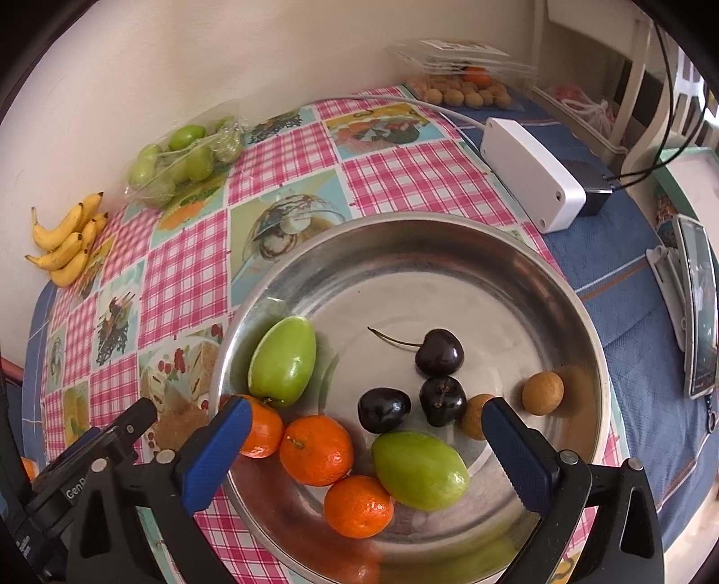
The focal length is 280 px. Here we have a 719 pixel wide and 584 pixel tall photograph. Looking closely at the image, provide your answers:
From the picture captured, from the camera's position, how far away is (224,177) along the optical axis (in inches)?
11.05

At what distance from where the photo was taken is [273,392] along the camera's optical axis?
14.5cm

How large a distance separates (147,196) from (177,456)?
35.5 cm

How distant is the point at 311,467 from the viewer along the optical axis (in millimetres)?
121

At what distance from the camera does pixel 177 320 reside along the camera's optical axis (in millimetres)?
211

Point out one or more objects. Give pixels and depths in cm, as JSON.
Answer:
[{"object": "green fruit", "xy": [419, 471], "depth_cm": 11.4}, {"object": "steel tray", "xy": [449, 252], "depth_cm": 17.6}]

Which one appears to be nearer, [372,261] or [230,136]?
[372,261]

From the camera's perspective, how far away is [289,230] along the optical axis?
0.737ft

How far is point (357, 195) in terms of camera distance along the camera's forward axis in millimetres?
227

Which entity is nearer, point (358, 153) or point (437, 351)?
point (437, 351)

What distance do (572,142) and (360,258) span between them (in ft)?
1.12

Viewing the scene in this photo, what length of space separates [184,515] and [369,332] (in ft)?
0.49

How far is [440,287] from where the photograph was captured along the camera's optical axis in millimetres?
181

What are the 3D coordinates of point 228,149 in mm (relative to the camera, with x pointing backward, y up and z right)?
(-264, 205, -167)

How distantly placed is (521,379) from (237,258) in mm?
242

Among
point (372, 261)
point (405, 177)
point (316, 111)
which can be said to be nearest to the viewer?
point (372, 261)

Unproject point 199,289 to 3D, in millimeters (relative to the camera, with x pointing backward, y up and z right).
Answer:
(-220, 24, -151)

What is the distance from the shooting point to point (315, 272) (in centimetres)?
18.0
